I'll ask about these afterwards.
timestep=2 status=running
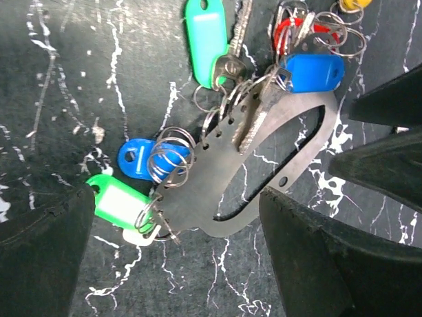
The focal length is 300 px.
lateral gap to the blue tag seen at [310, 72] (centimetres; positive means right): +7.8
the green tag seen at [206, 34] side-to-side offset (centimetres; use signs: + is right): +1.6
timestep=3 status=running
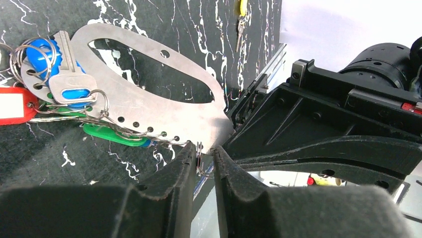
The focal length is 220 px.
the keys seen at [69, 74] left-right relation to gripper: left
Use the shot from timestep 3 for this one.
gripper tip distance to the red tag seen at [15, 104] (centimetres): 11.5
